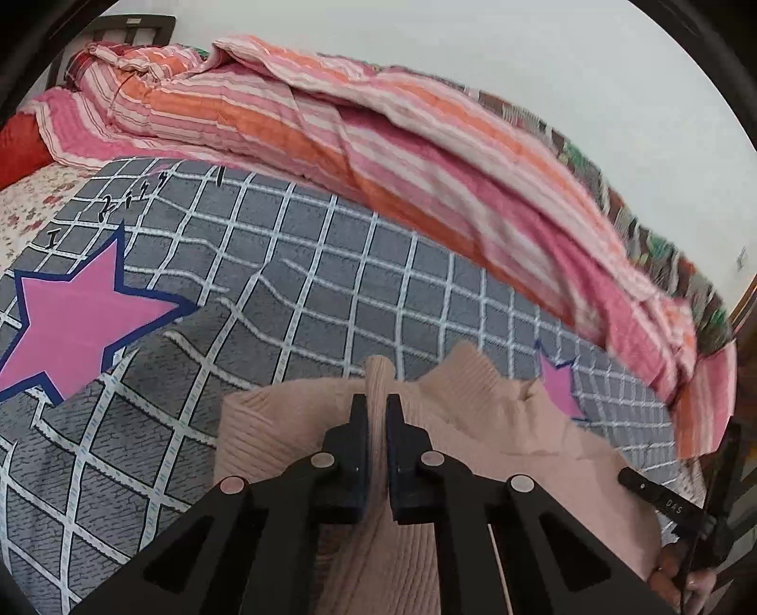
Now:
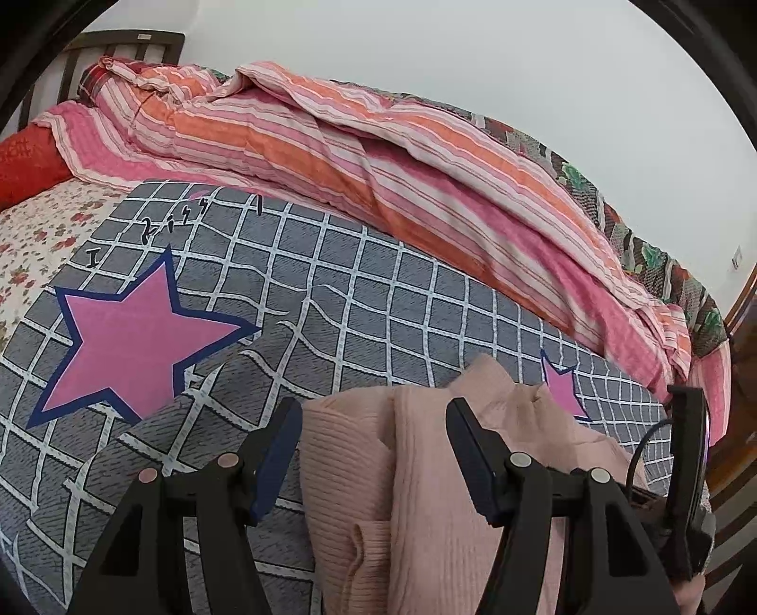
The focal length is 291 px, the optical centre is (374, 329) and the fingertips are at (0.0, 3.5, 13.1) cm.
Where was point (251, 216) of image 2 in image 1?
[211, 187]
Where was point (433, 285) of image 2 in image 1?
[411, 262]
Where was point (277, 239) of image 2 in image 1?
[236, 211]
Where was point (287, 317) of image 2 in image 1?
[228, 295]
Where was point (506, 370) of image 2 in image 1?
[492, 362]
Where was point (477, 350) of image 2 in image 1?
[457, 339]
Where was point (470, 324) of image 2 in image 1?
[452, 308]
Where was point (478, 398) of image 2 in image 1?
[454, 393]
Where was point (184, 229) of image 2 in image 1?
[140, 204]
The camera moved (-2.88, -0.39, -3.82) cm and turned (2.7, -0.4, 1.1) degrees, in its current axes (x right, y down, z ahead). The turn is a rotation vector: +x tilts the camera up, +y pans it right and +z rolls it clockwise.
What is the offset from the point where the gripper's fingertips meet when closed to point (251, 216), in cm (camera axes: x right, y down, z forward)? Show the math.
Match in image 1: (211, 187)
Lens distortion: too large to triangulate
Depth ≈ 26.1 cm
Right of the camera ≈ -12.4 cm
Down from the camera ≈ -11.4 cm
From the fingertips = (right, down, depth) − fingertips = (-12.4, -11.4, 26.1) − (0.0, 3.5, 13.1) = (-12.4, -14.9, 13.0) cm
Is that point where the fingertips would close? no
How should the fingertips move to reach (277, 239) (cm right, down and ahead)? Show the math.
Match in image 1: (236, 211)
Lens distortion: too large to triangulate
Depth ≈ 27.1 cm
Right of the camera ≈ -9.7 cm
Down from the camera ≈ -9.0 cm
From the fingertips = (right, down, depth) − fingertips = (-9.7, -9.0, 27.1) − (0.0, 3.5, 13.1) = (-9.7, -12.5, 14.0) cm
Is that point where the fingertips would close? no
